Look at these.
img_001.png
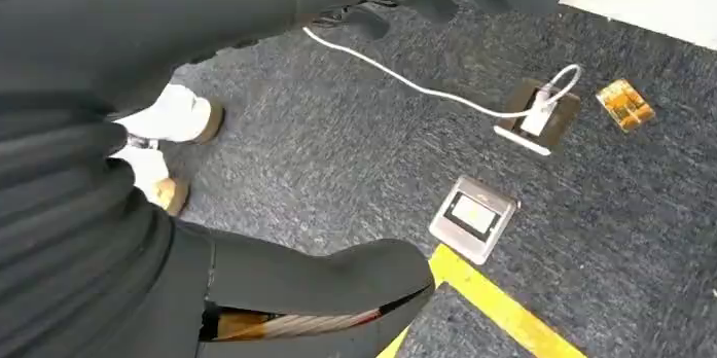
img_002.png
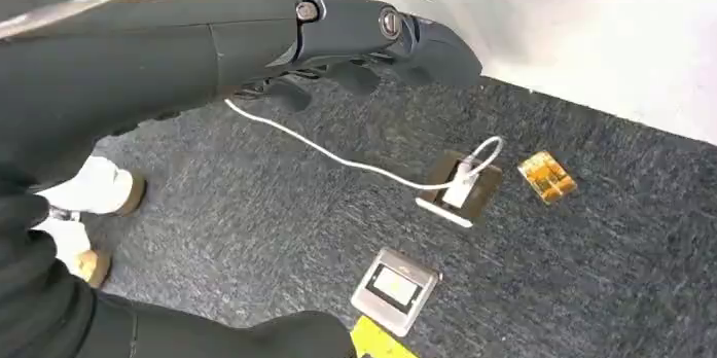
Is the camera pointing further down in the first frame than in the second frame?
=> yes
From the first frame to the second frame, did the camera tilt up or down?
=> up
